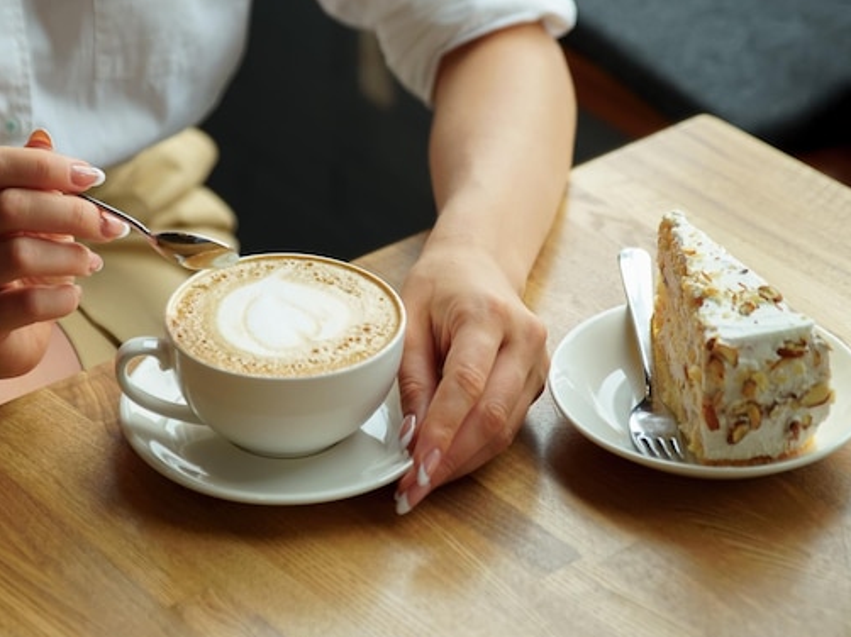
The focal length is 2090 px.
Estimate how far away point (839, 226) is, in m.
1.123
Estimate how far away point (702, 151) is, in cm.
120.9
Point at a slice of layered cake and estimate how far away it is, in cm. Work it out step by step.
Location: (733, 354)
Edges: (665, 216), (784, 456)
Size in the image = sqrt((784 - 665)^2 + (456 - 216)^2) = 268 px
Real size ≈ 11.8 cm
Depth = focal length * real size / size in the image = 2090 * 11.8 / 268 = 92.0 cm
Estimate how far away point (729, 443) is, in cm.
92.0
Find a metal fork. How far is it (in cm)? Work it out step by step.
Location: (643, 414)
Edges: (633, 248), (660, 458)
Size in the image = sqrt((660 - 633)^2 + (458 - 248)^2) = 212 px
Real size ≈ 9.8 cm
Depth = focal length * real size / size in the image = 2090 * 9.8 / 212 = 96.6 cm
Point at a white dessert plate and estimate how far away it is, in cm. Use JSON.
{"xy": [621, 382], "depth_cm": 99.3}
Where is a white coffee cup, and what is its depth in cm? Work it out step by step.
Location: (275, 353)
Edges: (116, 370), (404, 336)
Size in the image = sqrt((404 - 116)^2 + (370 - 336)^2) = 290 px
Real size ≈ 12.8 cm
Depth = focal length * real size / size in the image = 2090 * 12.8 / 290 = 92.2 cm
